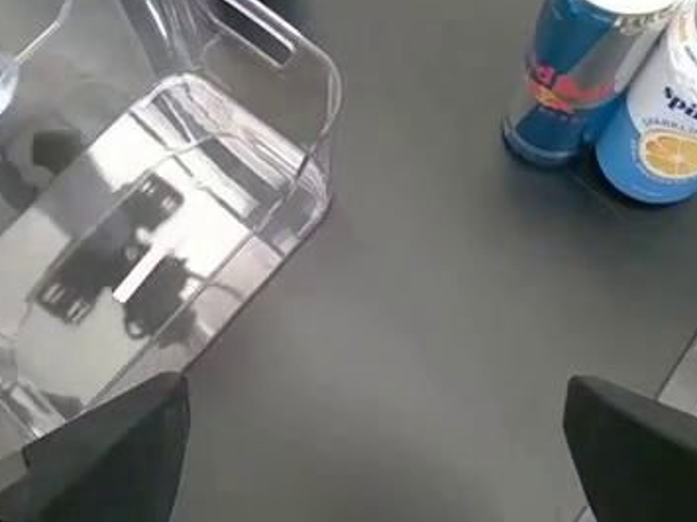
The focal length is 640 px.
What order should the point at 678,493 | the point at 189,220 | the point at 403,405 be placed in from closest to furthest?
the point at 678,493, the point at 403,405, the point at 189,220

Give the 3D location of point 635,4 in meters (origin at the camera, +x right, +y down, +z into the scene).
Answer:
(0.114, -0.102, 0.263)

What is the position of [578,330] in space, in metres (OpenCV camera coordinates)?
(0.127, 0.039, 0.359)

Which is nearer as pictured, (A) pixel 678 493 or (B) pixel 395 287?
(A) pixel 678 493

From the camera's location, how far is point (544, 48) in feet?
0.997

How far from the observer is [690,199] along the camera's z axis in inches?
14.98

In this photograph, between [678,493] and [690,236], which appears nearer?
[678,493]

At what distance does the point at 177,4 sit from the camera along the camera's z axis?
356 millimetres

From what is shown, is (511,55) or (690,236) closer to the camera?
(690,236)

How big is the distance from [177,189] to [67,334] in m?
0.110

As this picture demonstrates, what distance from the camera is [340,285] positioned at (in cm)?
37.4

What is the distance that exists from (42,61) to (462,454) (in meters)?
0.309

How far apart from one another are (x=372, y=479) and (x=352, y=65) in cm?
25.8

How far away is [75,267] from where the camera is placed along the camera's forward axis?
384 mm

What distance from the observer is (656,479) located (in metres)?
0.083

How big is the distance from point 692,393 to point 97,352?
332mm

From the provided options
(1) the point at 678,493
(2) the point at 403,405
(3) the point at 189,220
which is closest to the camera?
(1) the point at 678,493

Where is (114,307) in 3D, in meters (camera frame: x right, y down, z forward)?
(-0.140, 0.028, 0.375)

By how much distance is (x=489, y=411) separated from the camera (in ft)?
1.140

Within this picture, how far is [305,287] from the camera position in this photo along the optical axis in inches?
14.73

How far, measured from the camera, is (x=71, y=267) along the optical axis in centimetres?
38.4

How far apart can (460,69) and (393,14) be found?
0.061m

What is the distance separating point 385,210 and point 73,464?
32.8 centimetres
